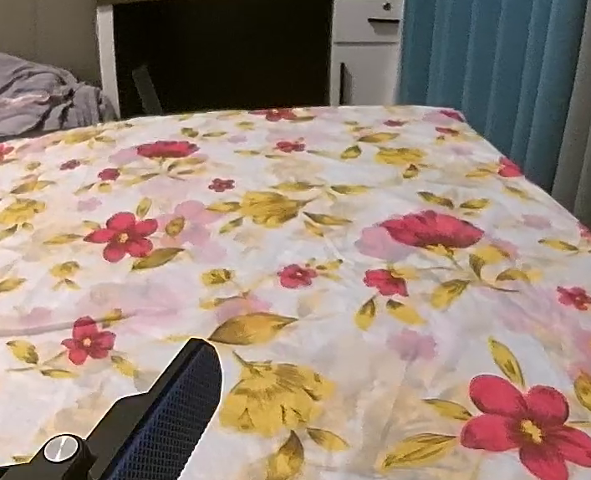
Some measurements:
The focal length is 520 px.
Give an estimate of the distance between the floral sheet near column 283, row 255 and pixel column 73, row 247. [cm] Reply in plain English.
Straight-line distance, the floral sheet near column 283, row 255 to pixel column 73, row 247: 19.1 centimetres.
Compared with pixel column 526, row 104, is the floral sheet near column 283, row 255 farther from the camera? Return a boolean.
false
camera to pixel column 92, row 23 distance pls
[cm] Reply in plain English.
Looking through the camera, pixel column 92, row 23 is about 154.5 centimetres away.
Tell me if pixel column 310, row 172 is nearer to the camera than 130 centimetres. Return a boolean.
true
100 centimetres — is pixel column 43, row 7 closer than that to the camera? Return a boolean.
false
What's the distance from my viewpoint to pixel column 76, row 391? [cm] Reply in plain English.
The depth of pixel column 76, row 391 is 28.1 centimetres.
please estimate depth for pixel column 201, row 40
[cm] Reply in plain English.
The z-distance from the camera to pixel column 201, row 40 is 162.6 centimetres.
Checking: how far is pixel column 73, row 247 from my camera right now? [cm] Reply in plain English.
The camera depth at pixel column 73, row 247 is 42.4 centimetres.
